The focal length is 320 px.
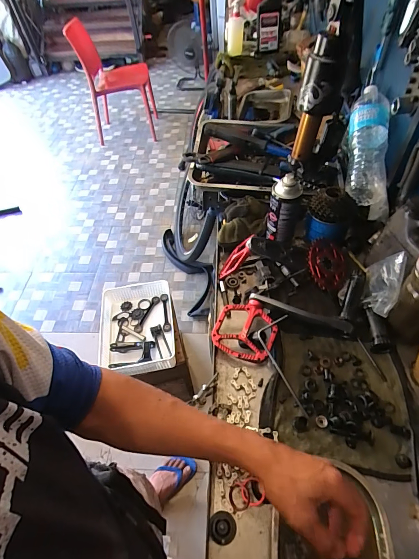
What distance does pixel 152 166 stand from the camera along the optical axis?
256.3 cm

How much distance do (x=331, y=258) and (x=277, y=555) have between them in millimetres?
536

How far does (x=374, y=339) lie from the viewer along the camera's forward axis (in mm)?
591

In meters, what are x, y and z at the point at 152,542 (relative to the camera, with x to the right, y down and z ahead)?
(-0.081, 0.370, 0.456)

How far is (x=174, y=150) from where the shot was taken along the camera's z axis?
2584 mm

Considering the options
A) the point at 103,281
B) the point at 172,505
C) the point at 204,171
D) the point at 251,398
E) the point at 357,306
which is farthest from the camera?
the point at 103,281

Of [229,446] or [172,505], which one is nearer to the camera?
[229,446]

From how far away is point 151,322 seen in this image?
47.00 inches

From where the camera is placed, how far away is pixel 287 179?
65.5cm

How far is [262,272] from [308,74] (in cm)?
38.1

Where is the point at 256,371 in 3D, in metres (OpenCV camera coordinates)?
(0.087, 0.172, 0.602)

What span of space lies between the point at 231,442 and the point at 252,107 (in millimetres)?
1243

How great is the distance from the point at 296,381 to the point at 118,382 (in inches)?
12.84

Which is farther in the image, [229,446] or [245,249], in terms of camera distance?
[245,249]

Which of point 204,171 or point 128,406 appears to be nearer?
point 128,406

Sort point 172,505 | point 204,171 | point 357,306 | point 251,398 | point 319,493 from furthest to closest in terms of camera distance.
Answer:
point 172,505
point 204,171
point 357,306
point 251,398
point 319,493

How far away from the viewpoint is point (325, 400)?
0.554 metres

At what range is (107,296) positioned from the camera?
120.7 centimetres

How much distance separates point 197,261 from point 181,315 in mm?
347

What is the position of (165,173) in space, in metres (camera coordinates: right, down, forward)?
(-0.338, -0.820, 2.495)

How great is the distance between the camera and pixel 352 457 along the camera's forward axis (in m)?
0.506

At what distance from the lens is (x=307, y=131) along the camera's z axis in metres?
0.494

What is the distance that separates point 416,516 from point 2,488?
538 millimetres
